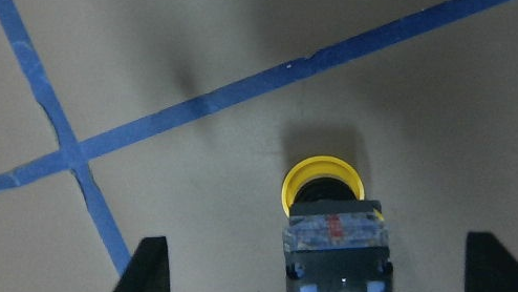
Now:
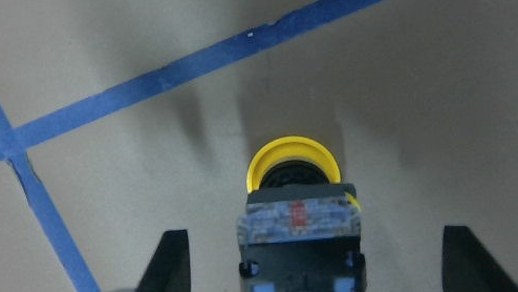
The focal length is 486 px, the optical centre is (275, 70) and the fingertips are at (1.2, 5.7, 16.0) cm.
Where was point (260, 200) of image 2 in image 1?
[300, 212]
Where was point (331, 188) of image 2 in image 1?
[361, 204]
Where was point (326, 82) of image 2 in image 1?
[354, 109]
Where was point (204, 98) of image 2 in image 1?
[246, 120]
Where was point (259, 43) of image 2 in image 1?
[296, 74]
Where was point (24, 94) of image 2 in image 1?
[89, 112]
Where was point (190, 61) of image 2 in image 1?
[235, 87]
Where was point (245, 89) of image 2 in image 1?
[283, 114]
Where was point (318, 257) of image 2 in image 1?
[353, 263]
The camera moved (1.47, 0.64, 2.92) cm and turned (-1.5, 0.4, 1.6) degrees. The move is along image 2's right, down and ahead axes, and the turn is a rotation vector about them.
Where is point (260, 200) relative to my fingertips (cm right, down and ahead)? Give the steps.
In image 1: (300, 212)
Lens distortion: small
Corrected for the turn = (300, 212) rotated by (1.5, -0.4, -1.6) degrees = (300, 198)
Disparity in x = 300 - 260 = 40 px
Pixels from centre = 300 - 275 = 25 px
Depth = (focal length · move right - pixels from centre · move ahead) / disparity = (486 · 1.47 - 25 · 2.92) / 40 = (714.42 - 73) / 40 = 641.42 / 40 = 16.0 cm
Right of the camera = (x - centre x) · depth / focal length = (260 - 275) · 16.0 / 486 = -0.5 cm
Down from the camera = (y - centre y) · depth / focal length = (200 - 70) · 16.0 / 486 = 4.3 cm
Offset = (right, down, depth) - fingertips = (-0.5, 4.3, 16.0) - (1.2, 5.7, 16.0) = (-1.7, -1.4, 0.0) cm
Between the fingers? maybe
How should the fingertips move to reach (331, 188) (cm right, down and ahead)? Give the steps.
In image 1: (361, 204)
Lens distortion: small
Corrected for the turn = (361, 204) rotated by (1.5, -0.4, -1.6) degrees = (360, 188)
Disparity in x = 360 - 331 = 29 px
Pixels from centre = 360 - 275 = 85 px
Depth = (focal length · move right - pixels from centre · move ahead) / disparity = (486 · 1.47 - 85 · 2.92) / 29 = (714.42 - 248.2) / 29 = 466.22 / 29 = 16.1 cm
Right of the camera = (x - centre x) · depth / focal length = (331 - 275) · 16.1 / 486 = 1.9 cm
Down from the camera = (y - centre y) · depth / focal length = (188 - 70) · 16.1 / 486 = 3.9 cm
Offset = (right, down, depth) - fingertips = (1.9, 3.9, 16.1) - (1.2, 5.7, 16.0) = (0.7, -1.8, 0.1) cm
Between the fingers? no
